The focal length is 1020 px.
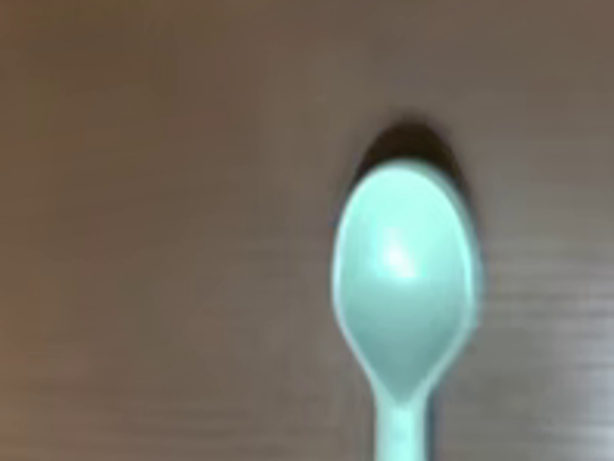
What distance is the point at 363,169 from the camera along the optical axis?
22.7 cm

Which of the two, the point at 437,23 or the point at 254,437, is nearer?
the point at 437,23

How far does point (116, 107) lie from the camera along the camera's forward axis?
236mm

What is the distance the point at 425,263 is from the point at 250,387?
0.059m

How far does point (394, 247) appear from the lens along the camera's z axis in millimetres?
222

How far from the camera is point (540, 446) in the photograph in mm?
240

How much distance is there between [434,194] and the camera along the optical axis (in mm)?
213

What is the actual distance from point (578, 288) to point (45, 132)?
127mm

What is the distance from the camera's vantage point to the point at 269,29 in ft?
0.727

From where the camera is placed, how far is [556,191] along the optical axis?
0.715 feet

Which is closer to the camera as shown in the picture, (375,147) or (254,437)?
(375,147)

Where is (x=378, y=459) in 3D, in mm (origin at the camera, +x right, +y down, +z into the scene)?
(18, 55, 244)

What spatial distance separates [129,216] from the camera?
0.244m

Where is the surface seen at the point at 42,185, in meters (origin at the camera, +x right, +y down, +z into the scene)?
(-0.061, -0.011, 0.247)

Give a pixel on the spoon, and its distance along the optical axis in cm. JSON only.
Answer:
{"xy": [403, 397], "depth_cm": 23.4}

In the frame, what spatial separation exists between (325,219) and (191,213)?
3.2 centimetres

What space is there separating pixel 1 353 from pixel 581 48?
161mm
